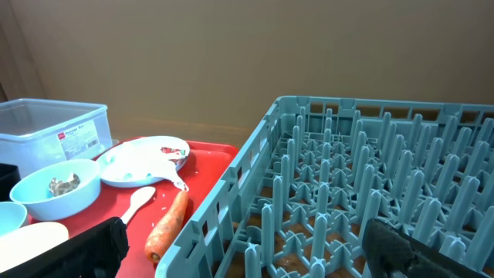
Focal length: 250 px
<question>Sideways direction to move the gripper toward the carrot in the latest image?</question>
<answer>Left.</answer>
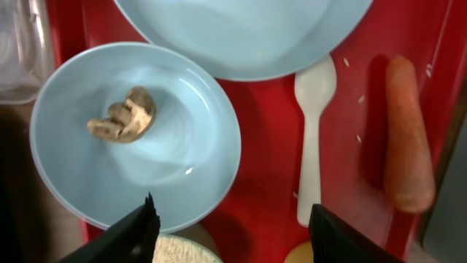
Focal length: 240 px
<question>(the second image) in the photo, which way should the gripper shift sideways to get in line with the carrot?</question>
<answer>Right.</answer>
